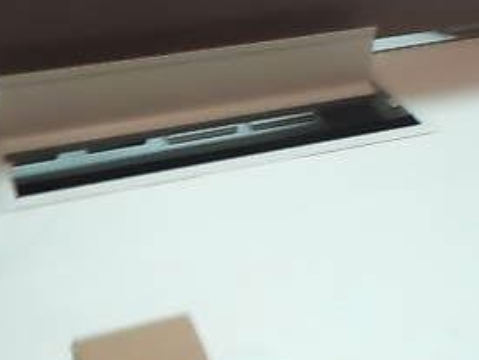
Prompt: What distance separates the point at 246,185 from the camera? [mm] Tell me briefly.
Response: About 649 mm from the camera.

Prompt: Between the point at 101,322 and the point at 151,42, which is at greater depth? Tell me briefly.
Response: The point at 151,42 is farther.

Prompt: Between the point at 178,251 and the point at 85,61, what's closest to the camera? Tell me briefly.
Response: the point at 178,251

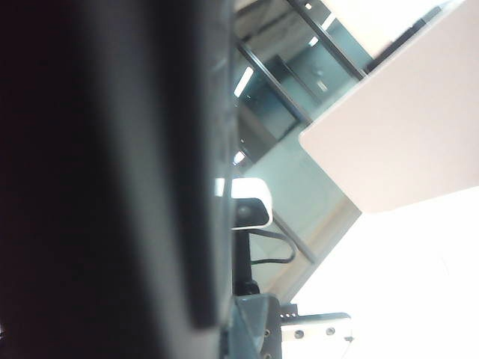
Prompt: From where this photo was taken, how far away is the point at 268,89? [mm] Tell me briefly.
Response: The depth is 3431 mm.

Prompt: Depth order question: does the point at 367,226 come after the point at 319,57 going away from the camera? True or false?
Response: False

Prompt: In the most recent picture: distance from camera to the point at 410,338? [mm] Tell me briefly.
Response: Estimated at 520 mm.

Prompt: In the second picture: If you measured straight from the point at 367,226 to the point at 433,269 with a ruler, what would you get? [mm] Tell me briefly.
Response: ~392 mm

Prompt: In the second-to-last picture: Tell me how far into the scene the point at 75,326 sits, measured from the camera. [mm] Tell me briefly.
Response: Depth: 507 mm.

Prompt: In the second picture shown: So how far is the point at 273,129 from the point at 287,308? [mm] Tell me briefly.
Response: 3173 mm or so.

